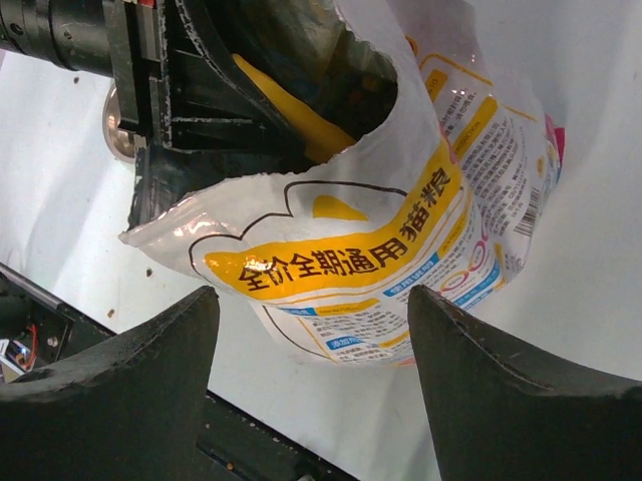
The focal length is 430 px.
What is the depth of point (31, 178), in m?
0.69
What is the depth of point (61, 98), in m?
0.68
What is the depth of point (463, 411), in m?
0.09
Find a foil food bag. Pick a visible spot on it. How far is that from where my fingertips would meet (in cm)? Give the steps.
Where the fingertips would meet: pixel (311, 293), depth ≈ 14.9 cm
Foil food bag: pixel (402, 215), depth ≈ 17.6 cm
Ahead = object depth - fingertip depth = 17.6 - 14.9 = 2.7 cm
Right of the fingertips ≈ 3.7 cm
Down from the fingertips ≈ -2.8 cm
Total distance = √(ahead² + right² + down²) = √(2.7² + 3.7² + (-2.8)²) = 5.4 cm
